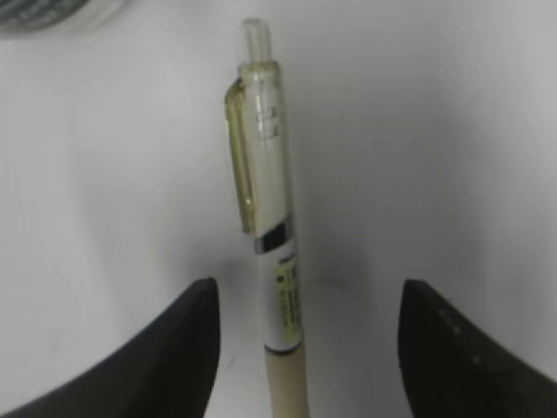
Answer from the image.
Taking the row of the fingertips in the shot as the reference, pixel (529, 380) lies below it.
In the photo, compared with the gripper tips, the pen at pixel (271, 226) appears higher.
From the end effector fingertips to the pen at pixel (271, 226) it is 2.5 cm.
